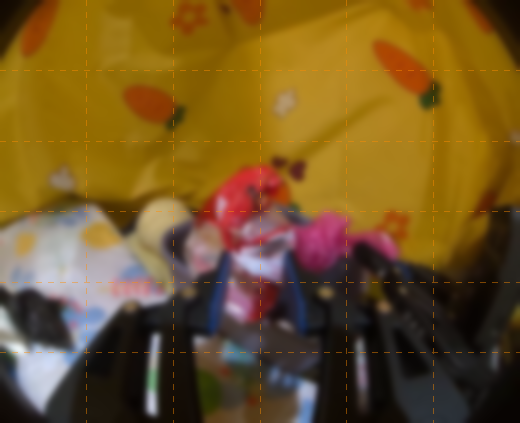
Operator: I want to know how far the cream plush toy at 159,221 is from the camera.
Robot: Approximately 13.7 inches.
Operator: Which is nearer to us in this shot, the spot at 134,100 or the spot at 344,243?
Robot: The spot at 344,243.
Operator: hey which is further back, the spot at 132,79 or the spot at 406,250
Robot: The spot at 406,250.
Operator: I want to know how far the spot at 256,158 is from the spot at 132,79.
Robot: Approximately 13.2 inches.
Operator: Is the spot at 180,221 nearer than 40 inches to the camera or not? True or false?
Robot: True.
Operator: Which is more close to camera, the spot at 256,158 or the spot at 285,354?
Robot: The spot at 285,354.
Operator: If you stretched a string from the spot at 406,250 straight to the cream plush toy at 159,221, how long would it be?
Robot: Approximately 20.5 inches.
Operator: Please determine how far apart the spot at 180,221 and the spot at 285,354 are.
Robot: Approximately 12.1 inches.
